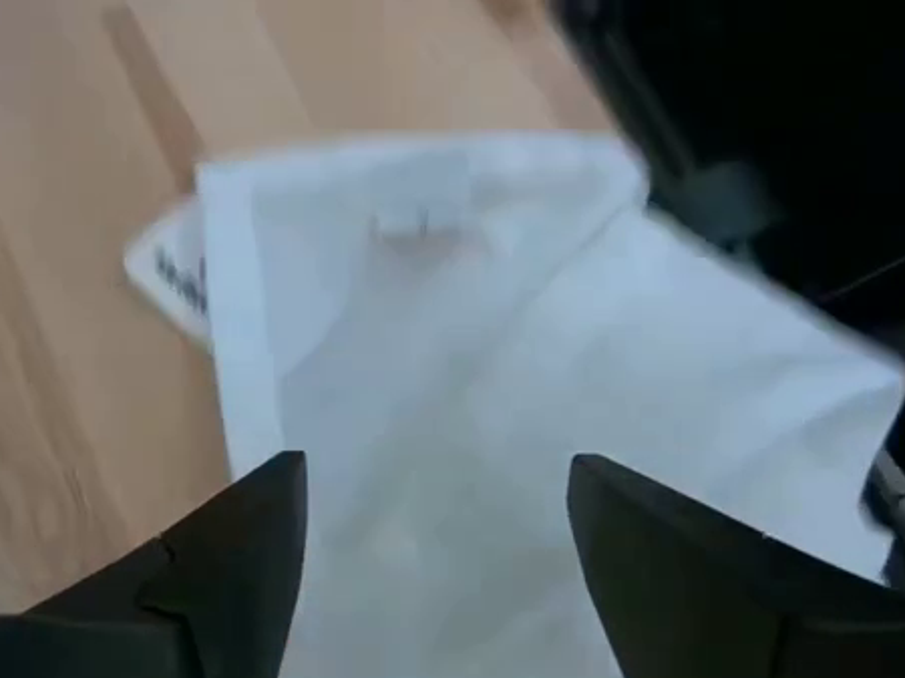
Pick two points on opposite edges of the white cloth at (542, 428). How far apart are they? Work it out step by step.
Real size ≈ 15.7 cm
Edges: (226, 428), (889, 428)
Apparent size = 889 - 226 = 663 px
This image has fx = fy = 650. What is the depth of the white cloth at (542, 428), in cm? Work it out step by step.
Depth = focal length · real size / apparent size = 650 · 15.7 / 663 = 15.4 cm
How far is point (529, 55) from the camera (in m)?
0.23
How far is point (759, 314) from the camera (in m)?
0.15
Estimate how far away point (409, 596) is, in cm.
14.5
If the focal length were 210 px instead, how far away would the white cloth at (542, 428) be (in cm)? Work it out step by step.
Depth = focal length · real size / apparent size = 210 · 15.7 / 663 = 5.0 cm
